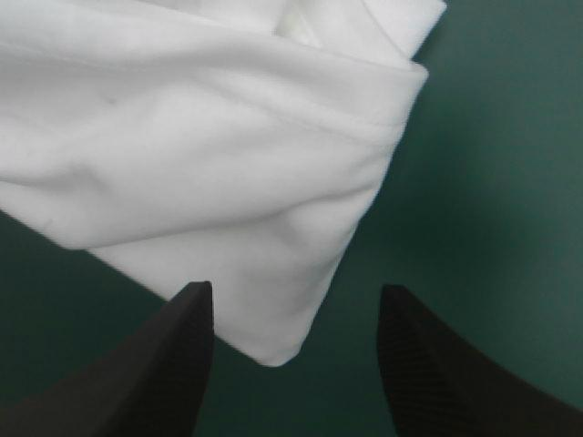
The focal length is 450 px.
> Give me the direct distance from the surface at 503,234 to the surface at 407,131.
About 5.0cm.
> Please compute the straight-line distance between the surface at 370,375 and the surface at 66,251.
Approximately 15.4cm.
> what is distance of the surface at 407,131 to the camera
16.8cm, roughly.
> I need the actual distance from the surface at 527,324 to the surface at 294,333, not the on-screen one.
roughly 8.9cm
> Find the depth of the surface at 503,234.
It's about 16.3cm away.
> I'd like to know how much farther the surface at 66,251 is than the surface at 457,227 from where the camera is.
5.4cm behind.
> Ranking the surface at 294,333 and the surface at 527,324 by distance from the camera, which comes out farther?
The surface at 294,333, by depth.
